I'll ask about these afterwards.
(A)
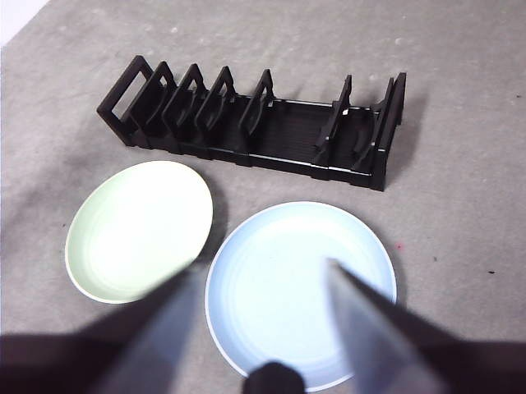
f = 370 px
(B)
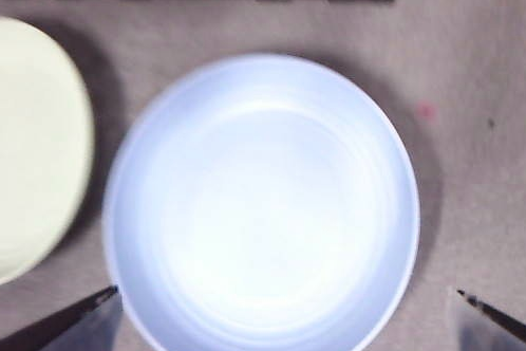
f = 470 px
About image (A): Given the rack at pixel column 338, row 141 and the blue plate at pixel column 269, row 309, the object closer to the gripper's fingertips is the blue plate.
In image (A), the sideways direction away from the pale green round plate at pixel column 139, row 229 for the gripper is right.
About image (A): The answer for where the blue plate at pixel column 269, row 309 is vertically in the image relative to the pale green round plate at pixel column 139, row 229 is down.
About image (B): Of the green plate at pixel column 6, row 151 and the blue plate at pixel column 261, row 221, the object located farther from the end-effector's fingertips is the green plate.
